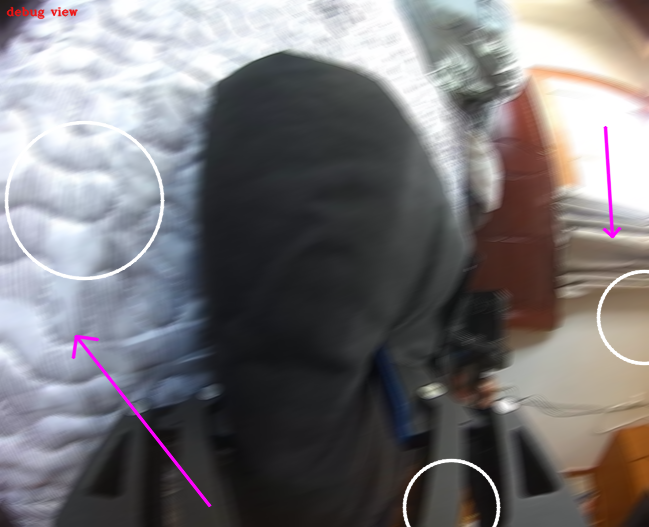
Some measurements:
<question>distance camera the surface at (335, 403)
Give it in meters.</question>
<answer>0.076 m.</answer>
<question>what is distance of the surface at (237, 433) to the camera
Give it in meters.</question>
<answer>0.066 m.</answer>
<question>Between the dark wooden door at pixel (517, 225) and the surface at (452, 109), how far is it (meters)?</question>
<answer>0.727 m.</answer>
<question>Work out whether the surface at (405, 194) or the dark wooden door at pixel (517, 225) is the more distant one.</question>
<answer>The dark wooden door at pixel (517, 225).</answer>
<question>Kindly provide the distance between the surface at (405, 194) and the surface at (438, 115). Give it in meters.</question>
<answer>0.695 m.</answer>
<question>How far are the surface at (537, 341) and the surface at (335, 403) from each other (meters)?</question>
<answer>1.597 m.</answer>
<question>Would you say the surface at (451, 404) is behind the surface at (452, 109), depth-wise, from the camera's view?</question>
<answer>No.</answer>
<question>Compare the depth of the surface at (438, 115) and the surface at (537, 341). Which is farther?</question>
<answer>The surface at (537, 341).</answer>
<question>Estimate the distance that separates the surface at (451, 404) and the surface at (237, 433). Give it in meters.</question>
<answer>0.070 m.</answer>
